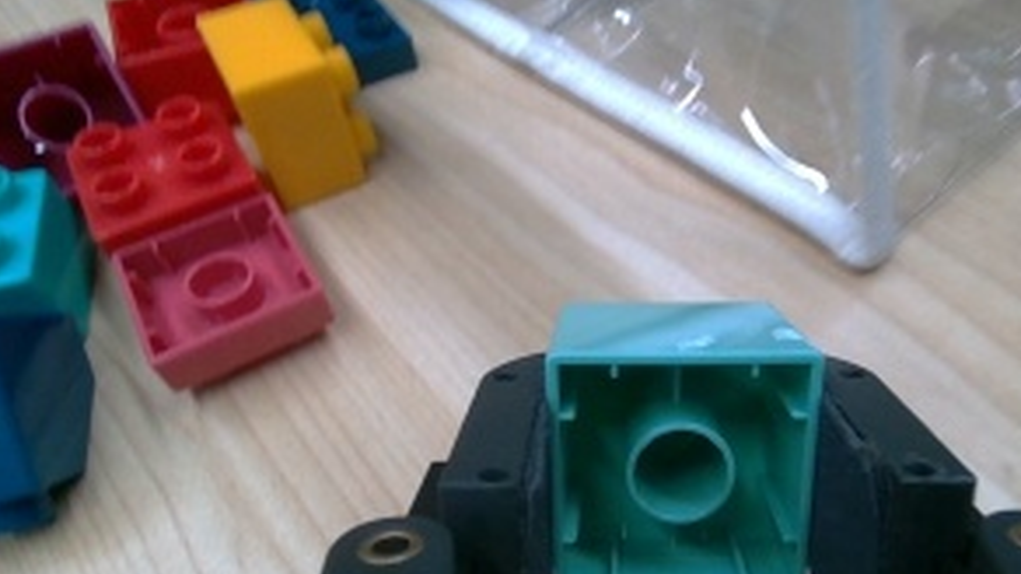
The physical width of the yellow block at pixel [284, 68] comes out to 2.4 centimetres.
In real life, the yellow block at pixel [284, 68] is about 4.3 centimetres long.
